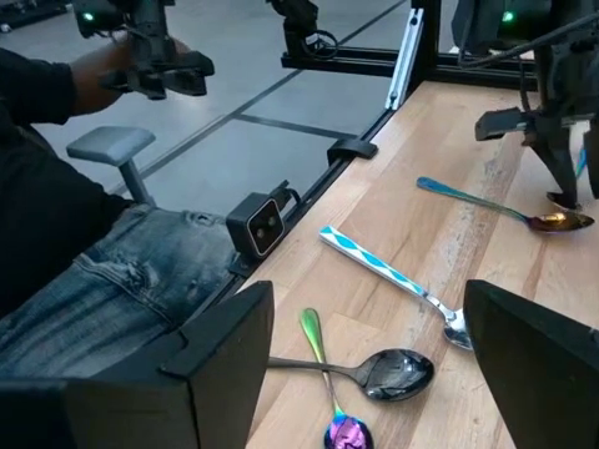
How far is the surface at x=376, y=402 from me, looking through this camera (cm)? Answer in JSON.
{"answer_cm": 27.0}
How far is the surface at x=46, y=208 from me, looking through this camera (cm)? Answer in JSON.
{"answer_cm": 63.7}
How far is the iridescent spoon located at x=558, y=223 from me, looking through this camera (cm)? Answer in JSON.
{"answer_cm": 35.6}
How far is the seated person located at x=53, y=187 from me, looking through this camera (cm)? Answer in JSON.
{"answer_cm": 65.9}
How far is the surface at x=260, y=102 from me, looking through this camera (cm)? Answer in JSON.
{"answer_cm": 265.8}
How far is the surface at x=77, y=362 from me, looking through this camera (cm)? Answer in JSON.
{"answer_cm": 56.8}
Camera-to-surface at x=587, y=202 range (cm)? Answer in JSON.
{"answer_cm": 37.7}
